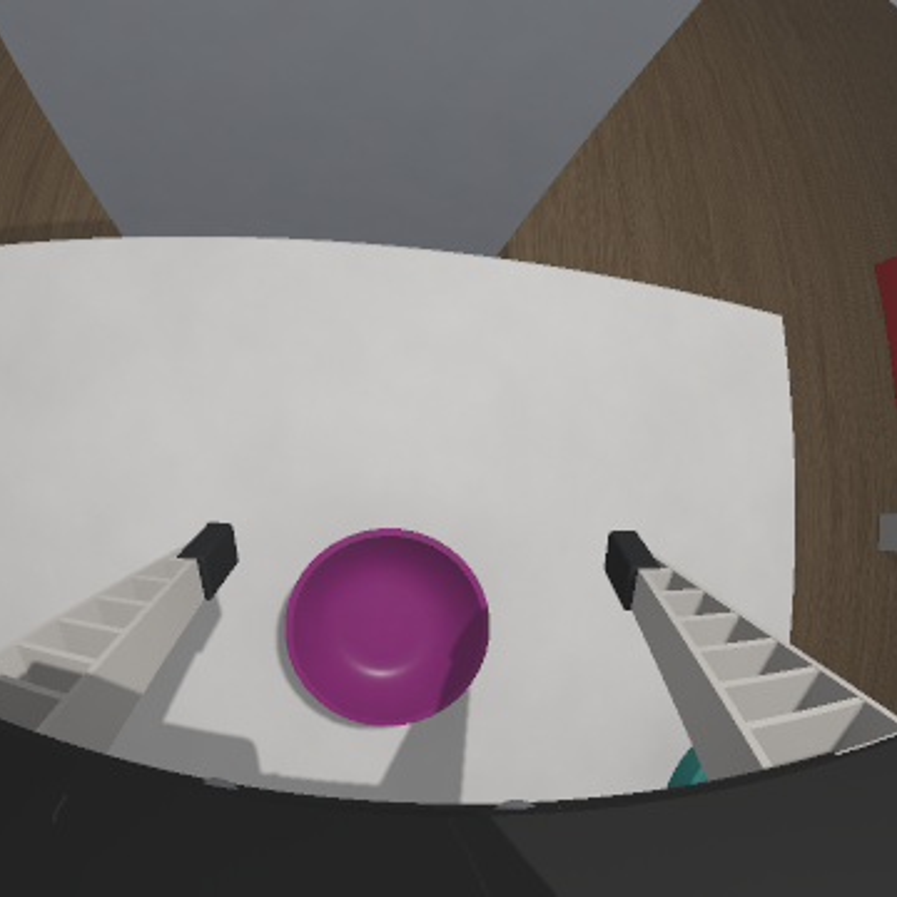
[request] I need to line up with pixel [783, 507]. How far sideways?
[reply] 21.1 centimeters right, approximately.
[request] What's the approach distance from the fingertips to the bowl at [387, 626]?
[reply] 5.9 centimeters forward.
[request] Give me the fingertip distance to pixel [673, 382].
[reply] 19.2 centimeters, roughly.
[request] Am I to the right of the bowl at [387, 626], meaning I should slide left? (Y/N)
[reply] Y.
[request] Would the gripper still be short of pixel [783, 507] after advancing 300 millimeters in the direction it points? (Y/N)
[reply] N.
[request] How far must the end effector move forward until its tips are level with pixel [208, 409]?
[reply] Looks like 8.0 centimeters.
